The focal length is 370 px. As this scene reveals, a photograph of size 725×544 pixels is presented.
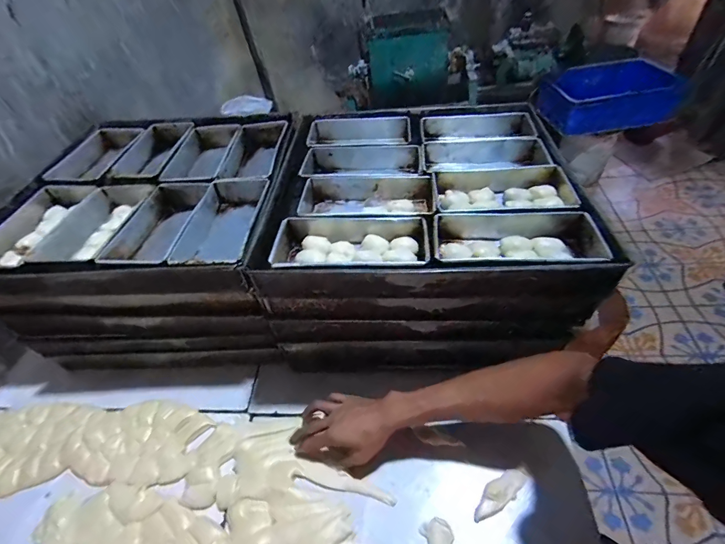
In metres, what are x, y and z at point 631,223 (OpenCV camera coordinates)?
(1.542, -0.279, 2.129)

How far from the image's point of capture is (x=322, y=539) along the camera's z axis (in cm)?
49.0

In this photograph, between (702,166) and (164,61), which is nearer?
(164,61)

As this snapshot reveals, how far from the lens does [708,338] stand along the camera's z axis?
1551 millimetres

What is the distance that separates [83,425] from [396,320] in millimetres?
555

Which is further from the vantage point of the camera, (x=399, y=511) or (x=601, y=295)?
(x=399, y=511)

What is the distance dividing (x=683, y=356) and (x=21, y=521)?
2031mm

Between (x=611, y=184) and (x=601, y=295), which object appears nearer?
(x=601, y=295)

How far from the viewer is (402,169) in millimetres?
697

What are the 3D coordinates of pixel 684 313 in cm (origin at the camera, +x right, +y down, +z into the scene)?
(144.4, 18.6, 166.9)

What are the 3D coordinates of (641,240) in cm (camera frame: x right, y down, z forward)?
(151.6, -17.1, 202.2)

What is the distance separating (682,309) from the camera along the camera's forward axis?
1.684 m

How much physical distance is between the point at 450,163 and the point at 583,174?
2139 millimetres

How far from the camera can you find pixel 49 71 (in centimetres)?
123.1

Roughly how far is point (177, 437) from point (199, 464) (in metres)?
0.068

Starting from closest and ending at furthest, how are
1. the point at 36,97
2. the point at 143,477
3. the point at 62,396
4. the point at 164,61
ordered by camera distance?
the point at 143,477 < the point at 62,396 < the point at 36,97 < the point at 164,61

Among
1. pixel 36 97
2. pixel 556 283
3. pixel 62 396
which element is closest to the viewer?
pixel 556 283

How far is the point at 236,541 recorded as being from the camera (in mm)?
492

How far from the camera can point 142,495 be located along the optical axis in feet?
1.794

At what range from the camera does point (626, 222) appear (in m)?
2.167

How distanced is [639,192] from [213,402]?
2434 millimetres

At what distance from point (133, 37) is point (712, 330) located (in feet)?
8.997

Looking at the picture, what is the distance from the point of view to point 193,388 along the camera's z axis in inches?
26.08
